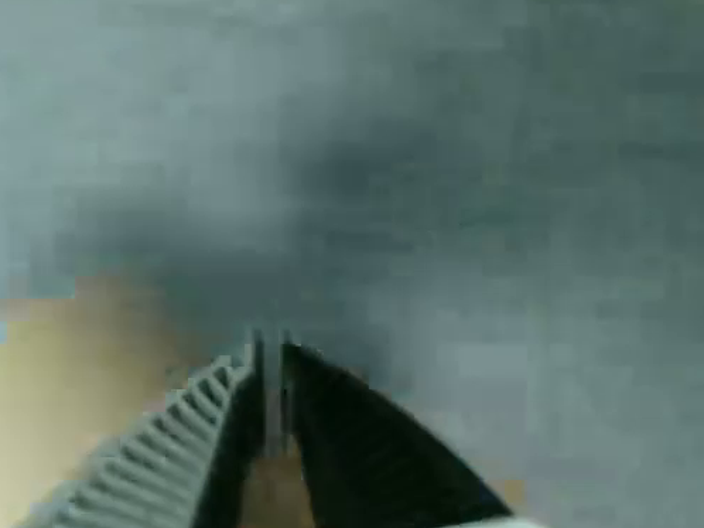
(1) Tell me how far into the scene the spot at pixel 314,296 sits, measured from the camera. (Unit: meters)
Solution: Somewhere near 0.131 m.
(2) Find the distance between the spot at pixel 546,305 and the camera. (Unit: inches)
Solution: I'd say 5.3 in.
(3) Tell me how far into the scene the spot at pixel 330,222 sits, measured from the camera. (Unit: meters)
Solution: That's 0.124 m.
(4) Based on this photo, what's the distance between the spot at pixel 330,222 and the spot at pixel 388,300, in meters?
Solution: About 0.020 m apart.
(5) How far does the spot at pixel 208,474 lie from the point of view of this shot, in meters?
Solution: Roughly 0.090 m.
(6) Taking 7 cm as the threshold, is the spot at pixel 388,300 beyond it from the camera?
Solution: Yes.
